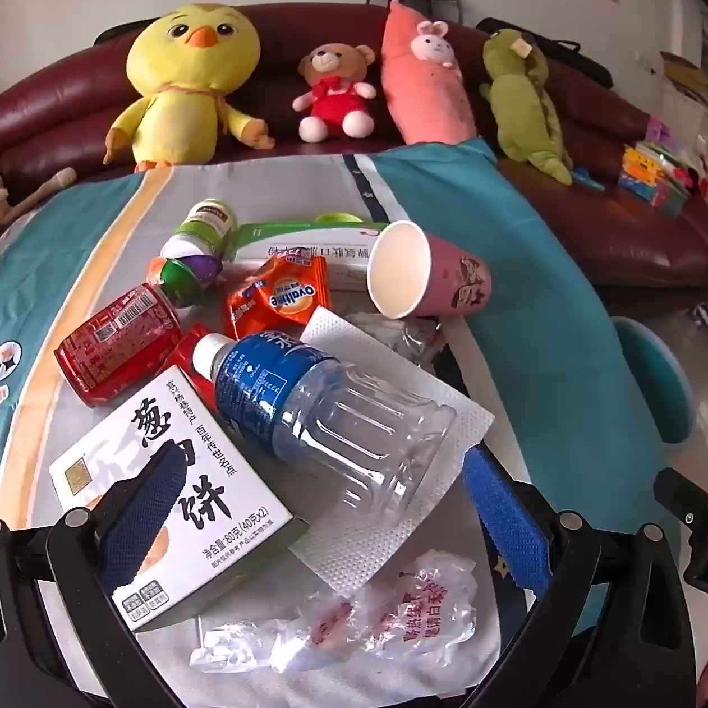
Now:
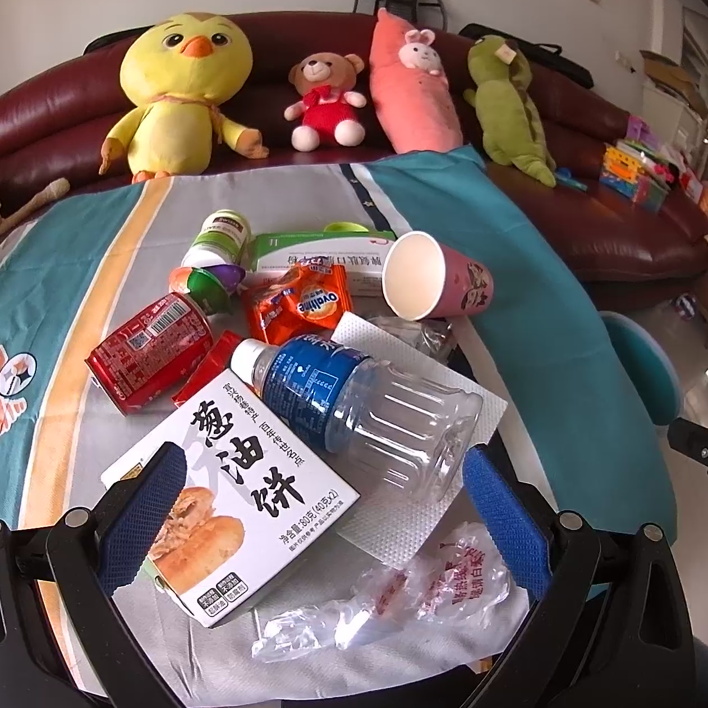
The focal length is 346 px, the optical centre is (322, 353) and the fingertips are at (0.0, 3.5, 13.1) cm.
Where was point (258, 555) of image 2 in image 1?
[181, 566]
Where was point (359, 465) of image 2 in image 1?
[308, 477]
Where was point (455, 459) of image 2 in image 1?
[414, 480]
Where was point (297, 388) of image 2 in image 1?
[245, 389]
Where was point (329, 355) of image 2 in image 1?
[283, 354]
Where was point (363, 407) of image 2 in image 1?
[311, 415]
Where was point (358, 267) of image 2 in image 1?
[343, 260]
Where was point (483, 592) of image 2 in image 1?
[440, 632]
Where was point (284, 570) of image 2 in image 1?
[210, 585]
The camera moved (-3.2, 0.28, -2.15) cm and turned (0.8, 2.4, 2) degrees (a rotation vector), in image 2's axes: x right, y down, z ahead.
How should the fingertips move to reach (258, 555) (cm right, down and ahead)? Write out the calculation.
Match in image 1: (181, 566)
Lens distortion: too large to triangulate
Depth by eye ≈ 13.3 cm
Right of the camera ≈ -2.8 cm
Down from the camera ≈ 9.0 cm
From the fingertips = (right, down, depth) − fingertips = (-2.8, 9.0, 13.3) − (0.0, 3.5, 13.1) = (-2.8, 5.5, 0.2) cm
Would the fingertips close on that exact spot? no
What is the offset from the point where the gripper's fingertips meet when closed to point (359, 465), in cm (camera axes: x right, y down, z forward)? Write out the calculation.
Match in image 1: (308, 477)
Lens distortion: small
Without the rotation = (308, 477) rotated by (-0.8, -2.4, -2) degrees = (298, 483)
Parallax in x = 298 − 359 = -61 px
Pixels from centre = 298 − 322 = -24 px
Depth = (focal length × move right − pixels from centre × move ahead) ÷ parallax = (346 × (-3.2) − (-24) × (-2.15)) ÷ (-61) = (-1107.2 − 51.6) ÷ (-61) = -1158.8 ÷ (-61) = 19.0 cm
Right of the camera ≈ 2.1 cm
Down from the camera ≈ 6.4 cm
From the fingertips = (right, down, depth) − fingertips = (2.1, 6.4, 19.0) − (0.0, 3.5, 13.1) = (2.1, 2.9, 5.9) cm
Would the fingertips close on that exact spot? no
